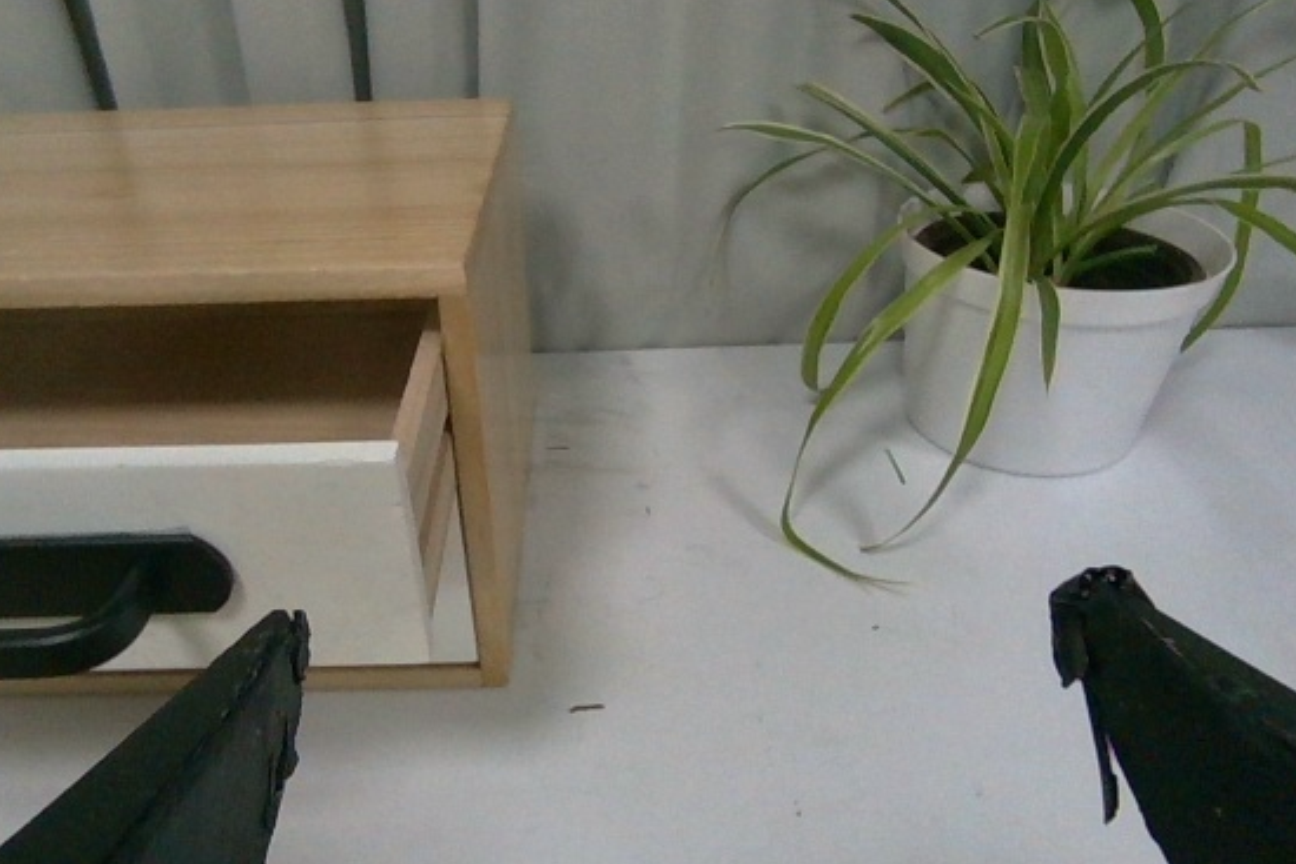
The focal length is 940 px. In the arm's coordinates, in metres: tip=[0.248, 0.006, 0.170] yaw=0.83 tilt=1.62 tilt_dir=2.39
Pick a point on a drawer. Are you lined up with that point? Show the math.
Drawer: at (288, 535)
Where the gripper would land if lowered straight down: below the image
Offset right in the image ~ -0.088 m
Offset up in the image ~ 0.133 m
Image right, in the arm's axes = (cos(yaw), sin(yaw)) = (cos(0.83), sin(0.83)) = (0.675, 0.738)
Image up, in the arm's axes = (-sin(yaw), cos(yaw)) = (-0.738, 0.675)
Move = offset right * image right + offset up * image up = -0.088 * (0.675, 0.738) + 0.133 * (-0.738, 0.675) = (-0.158, 0.025) m
Target = tip + move = (0.248, 0.006) + (-0.158, 0.025) = (0.090, 0.031) m
Distance to move = sqrt((-0.158)**2 + 0.025**2) = 0.160 m
Lined up (within 0.02 m)? 0.160 >= 0.02, so no
